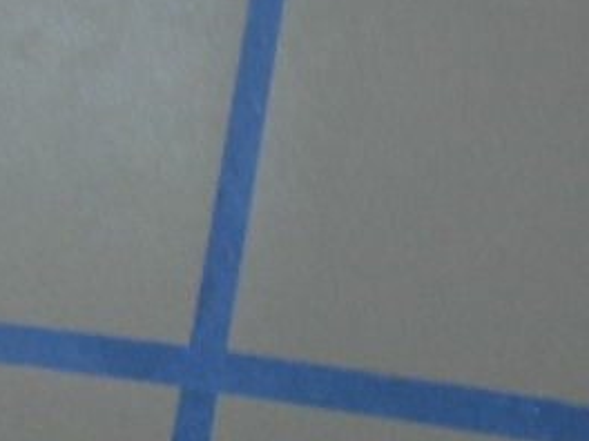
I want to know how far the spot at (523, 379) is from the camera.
That's 25.8 centimeters.

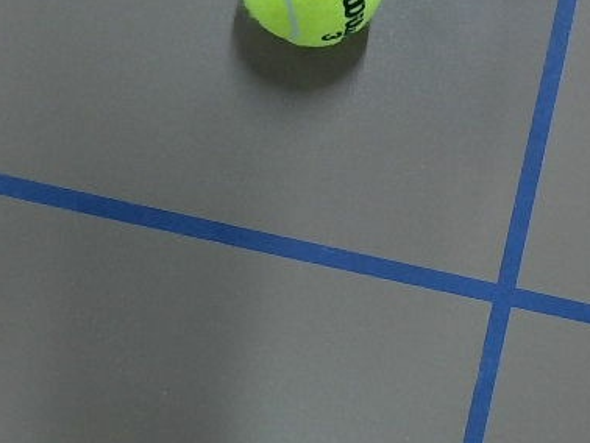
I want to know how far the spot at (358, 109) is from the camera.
That's 37.0 centimeters.

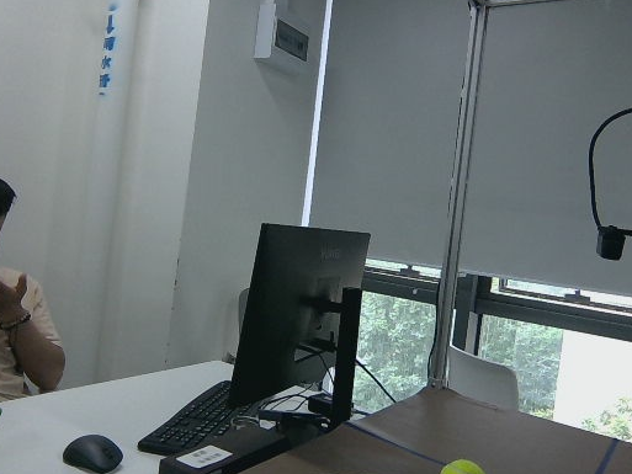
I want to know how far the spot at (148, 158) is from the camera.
That's 239.5 centimeters.

